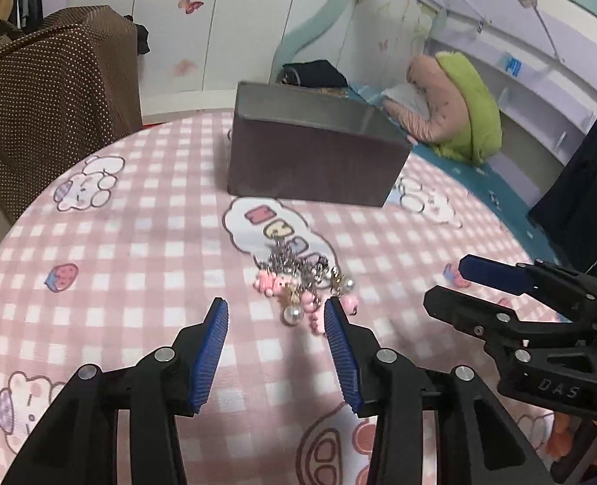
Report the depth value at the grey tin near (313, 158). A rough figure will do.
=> 19 cm.
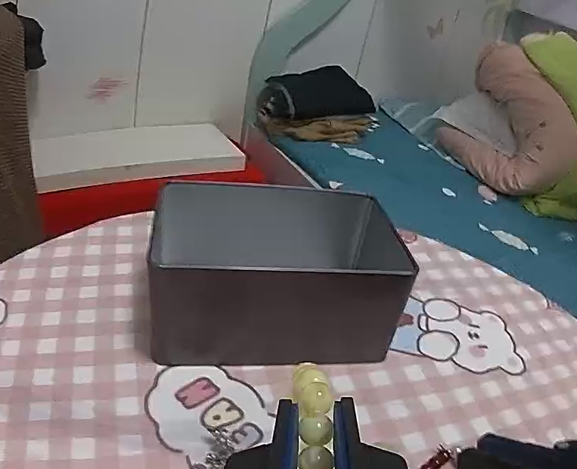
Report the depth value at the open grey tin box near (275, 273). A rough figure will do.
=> 23 cm.
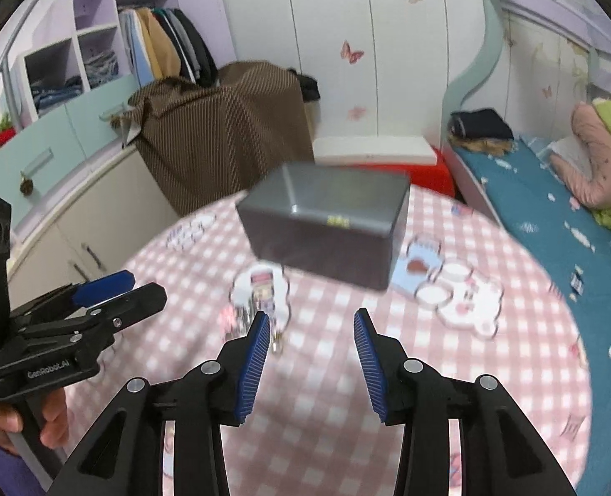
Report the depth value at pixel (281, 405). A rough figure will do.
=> 16 cm.
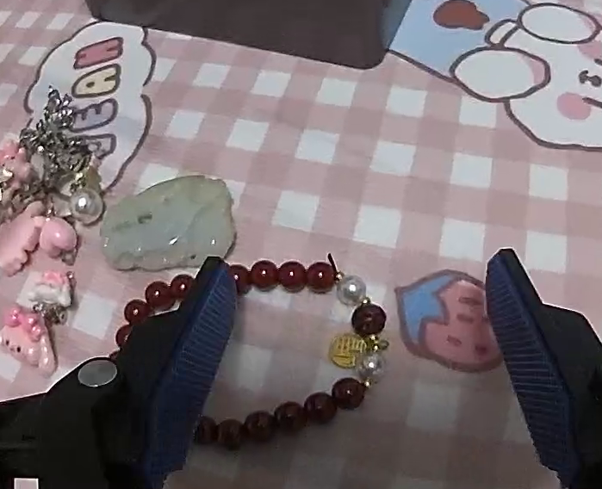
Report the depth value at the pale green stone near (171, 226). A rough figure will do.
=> 15 cm.
